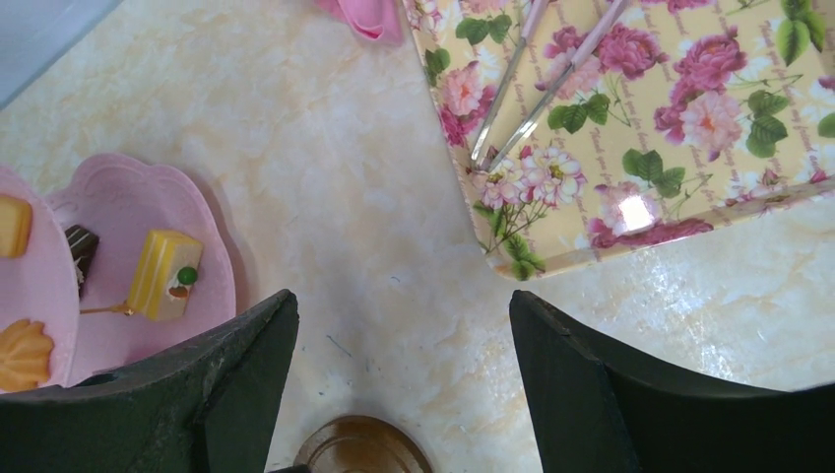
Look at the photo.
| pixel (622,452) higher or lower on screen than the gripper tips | lower |
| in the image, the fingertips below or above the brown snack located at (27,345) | above |
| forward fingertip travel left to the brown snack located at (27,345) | 33 mm |
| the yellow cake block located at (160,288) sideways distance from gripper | 192 mm to the left |
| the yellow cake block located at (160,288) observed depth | 323 mm |
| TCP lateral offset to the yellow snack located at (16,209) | 242 mm to the left |
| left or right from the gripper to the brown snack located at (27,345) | left |
